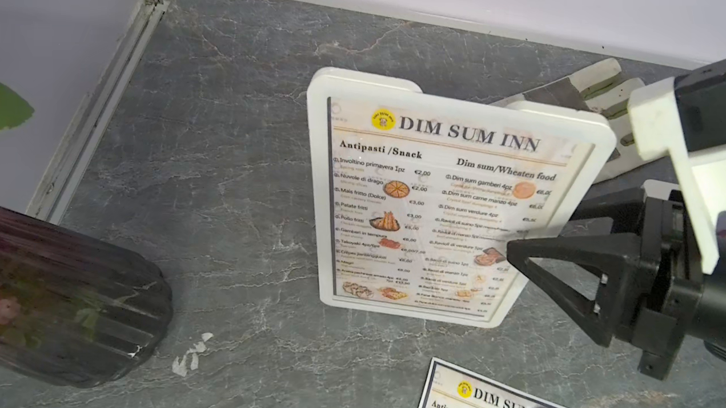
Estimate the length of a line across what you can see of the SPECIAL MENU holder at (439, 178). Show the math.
Physical span ~ 16.7 cm
Opposite edges: (313, 182), (561, 226)
Span in pixels = sqrt((561 - 313)**2 + (226 - 182)**2) = 252 px
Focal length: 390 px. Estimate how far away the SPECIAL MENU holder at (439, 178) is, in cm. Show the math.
Depth = focal length * physical span / span in pixels = 390 * 16.7 / 252 = 25.8 cm
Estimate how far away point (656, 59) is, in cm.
54.8
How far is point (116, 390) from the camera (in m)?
0.317
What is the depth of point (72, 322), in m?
0.267
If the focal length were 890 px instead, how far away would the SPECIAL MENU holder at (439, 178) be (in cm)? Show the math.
Depth = focal length * physical span / span in pixels = 890 * 16.7 / 252 = 59.0 cm
